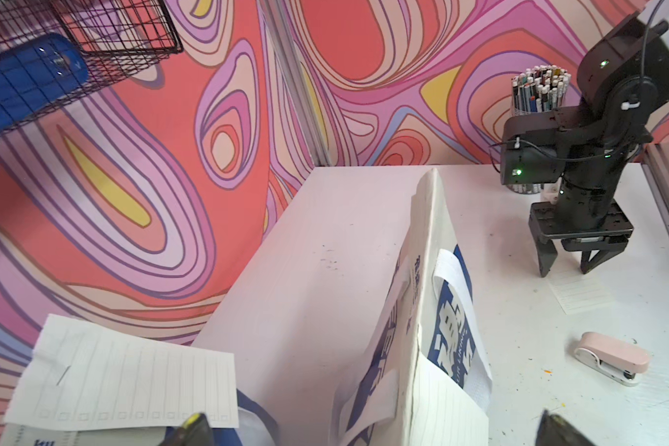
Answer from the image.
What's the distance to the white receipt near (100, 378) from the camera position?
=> 229 millimeters.
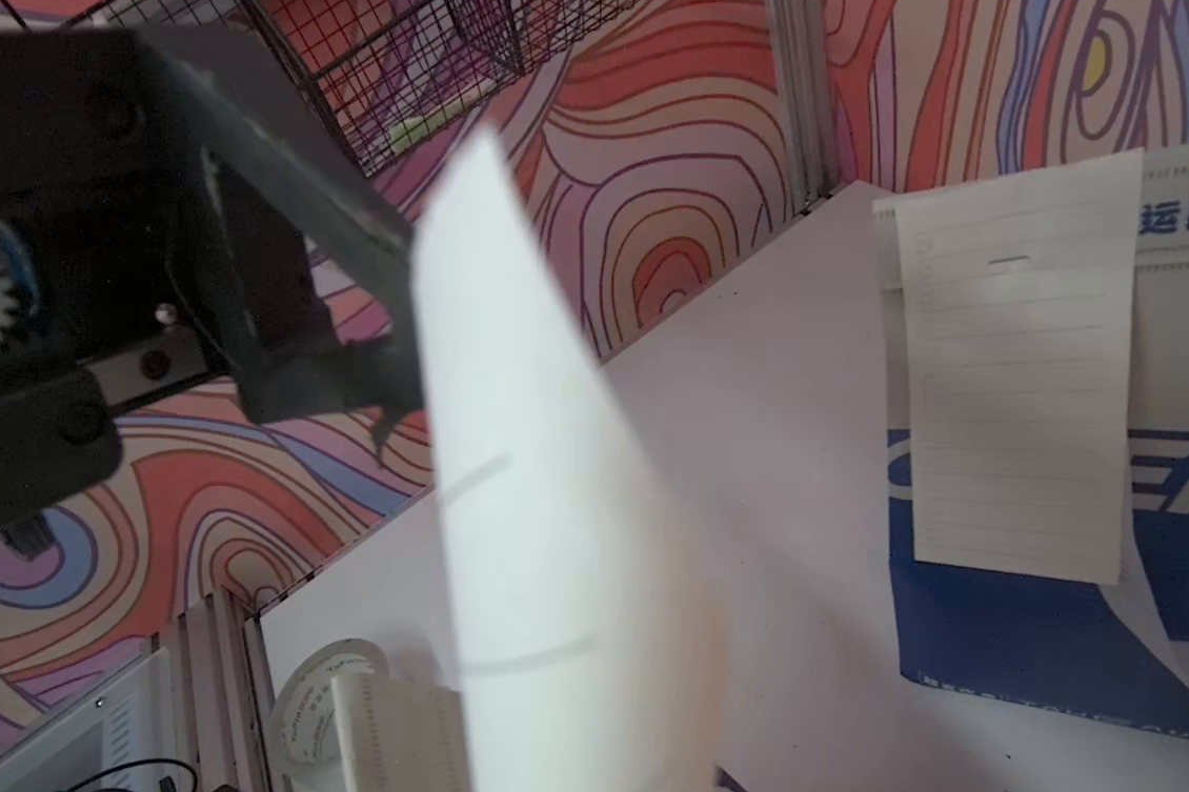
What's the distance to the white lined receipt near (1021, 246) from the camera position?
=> 248 millimeters.
